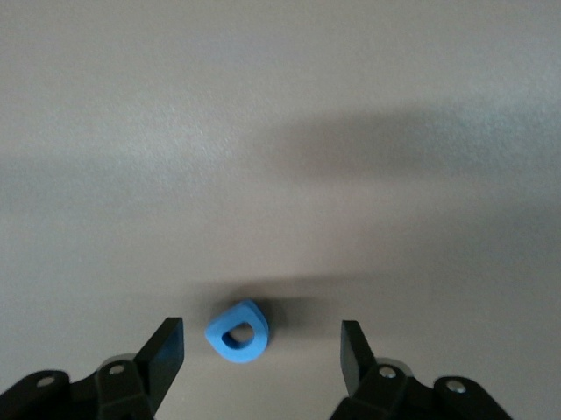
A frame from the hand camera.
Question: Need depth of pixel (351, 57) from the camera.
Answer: The camera is 18.6 centimetres from pixel (351, 57).

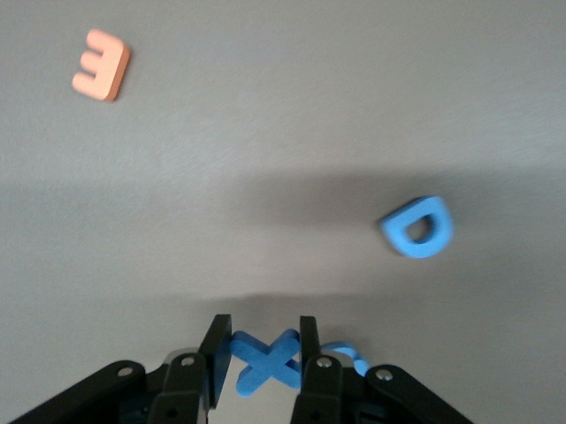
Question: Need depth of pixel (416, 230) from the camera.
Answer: The camera is 19.3 centimetres from pixel (416, 230).

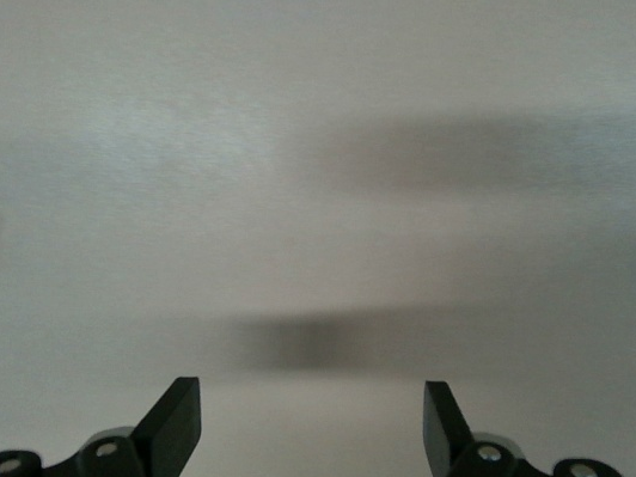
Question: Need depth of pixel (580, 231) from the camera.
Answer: The camera is 19.9 centimetres from pixel (580, 231).

